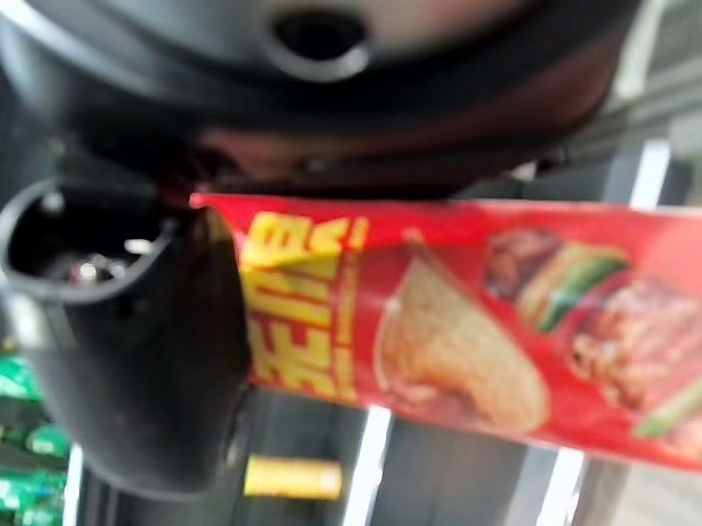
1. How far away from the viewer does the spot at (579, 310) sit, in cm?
Approximately 6.8 centimeters.
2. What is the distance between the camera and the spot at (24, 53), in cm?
The spot at (24, 53) sits about 4.2 centimeters away.
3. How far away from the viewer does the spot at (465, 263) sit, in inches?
Around 2.9 inches.
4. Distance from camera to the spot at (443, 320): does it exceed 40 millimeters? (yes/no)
yes
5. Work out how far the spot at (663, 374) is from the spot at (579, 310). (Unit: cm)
1.9 centimeters
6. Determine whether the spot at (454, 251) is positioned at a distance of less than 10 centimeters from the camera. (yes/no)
yes
